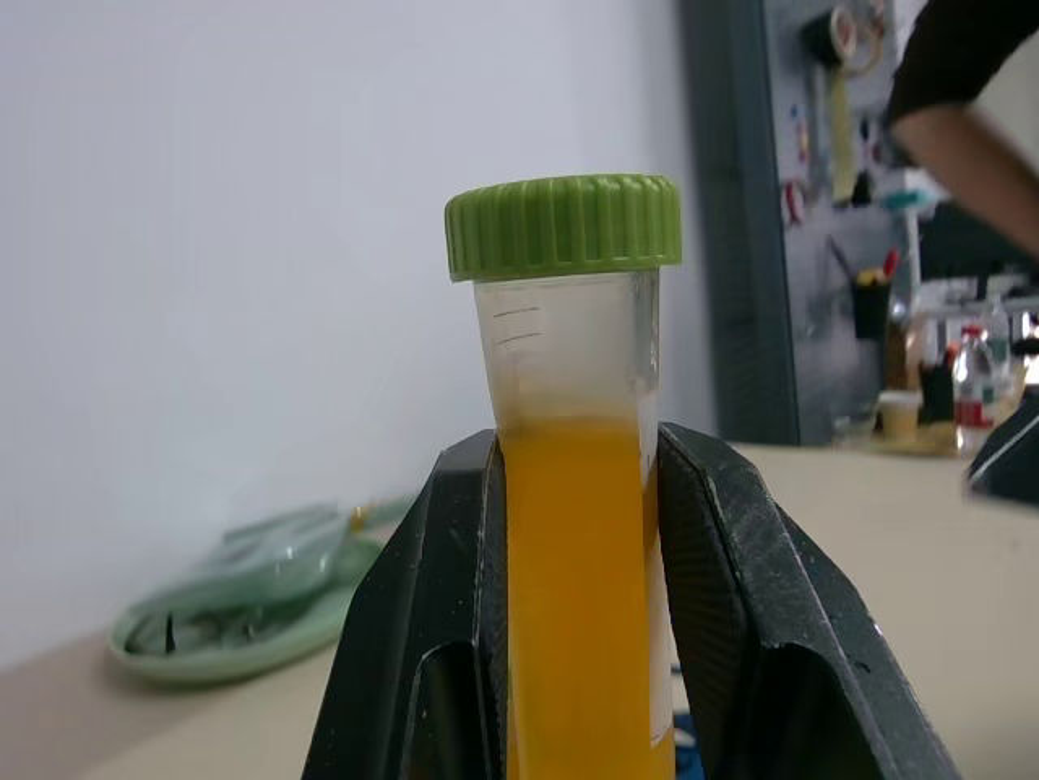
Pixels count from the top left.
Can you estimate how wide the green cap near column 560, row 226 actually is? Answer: ~0.5in.
